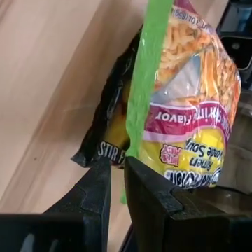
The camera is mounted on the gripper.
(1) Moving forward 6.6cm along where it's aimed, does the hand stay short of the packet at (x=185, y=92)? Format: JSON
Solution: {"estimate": false}
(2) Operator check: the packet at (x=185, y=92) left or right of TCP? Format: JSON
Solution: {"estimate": "right"}
